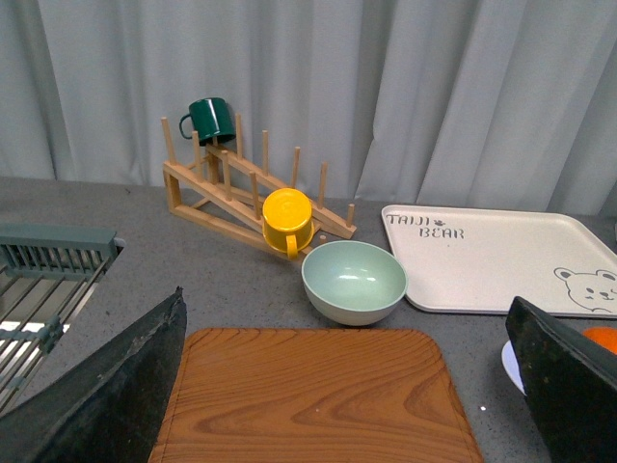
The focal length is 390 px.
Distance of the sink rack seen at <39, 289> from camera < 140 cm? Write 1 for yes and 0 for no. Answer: 1
